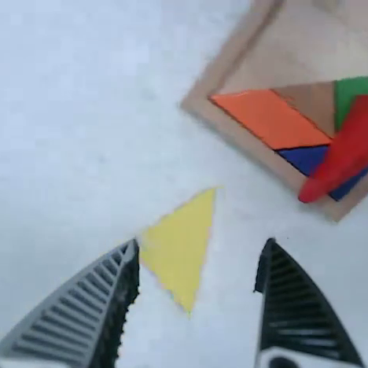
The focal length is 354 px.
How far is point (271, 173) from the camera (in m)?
0.229
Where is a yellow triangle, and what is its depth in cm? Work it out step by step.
Location: (177, 247)
Edges: (140, 238), (205, 252)
Apparent size = sqrt((205 - 140)^2 + (252 - 238)^2) = 66 px
Real size ≈ 4.8 cm
Distance = focal length * real size / apparent size = 354 * 4.8 / 66 = 25.7 cm
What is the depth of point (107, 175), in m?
0.243
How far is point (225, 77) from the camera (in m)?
0.212
